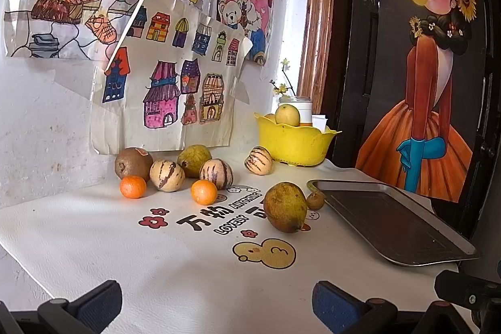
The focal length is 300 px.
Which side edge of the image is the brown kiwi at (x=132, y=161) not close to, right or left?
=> right
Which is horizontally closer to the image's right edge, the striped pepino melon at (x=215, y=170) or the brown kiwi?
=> the striped pepino melon
